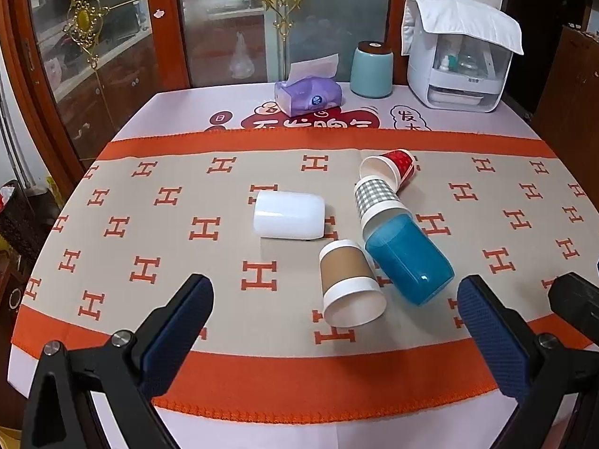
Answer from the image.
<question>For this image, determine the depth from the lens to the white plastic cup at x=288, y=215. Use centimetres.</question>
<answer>Close to 37.0 centimetres.</answer>
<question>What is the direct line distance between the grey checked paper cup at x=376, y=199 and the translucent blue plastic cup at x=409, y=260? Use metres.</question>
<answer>roughly 0.094 metres</answer>
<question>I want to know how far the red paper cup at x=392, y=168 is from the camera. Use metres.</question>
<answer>Somewhere near 0.422 metres.</answer>
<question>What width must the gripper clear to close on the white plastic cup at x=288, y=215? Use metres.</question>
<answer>Looks like 0.063 metres.</answer>
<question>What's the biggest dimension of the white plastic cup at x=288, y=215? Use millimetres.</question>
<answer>close to 91 millimetres</answer>
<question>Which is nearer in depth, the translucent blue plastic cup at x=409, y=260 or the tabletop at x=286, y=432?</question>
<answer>the tabletop</answer>
